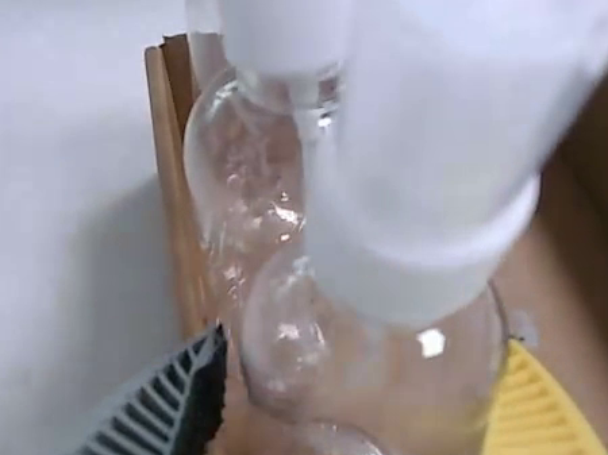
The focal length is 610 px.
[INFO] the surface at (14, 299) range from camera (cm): 19.7
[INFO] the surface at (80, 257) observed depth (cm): 21.0
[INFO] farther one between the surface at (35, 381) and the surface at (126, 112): surface at (126, 112)
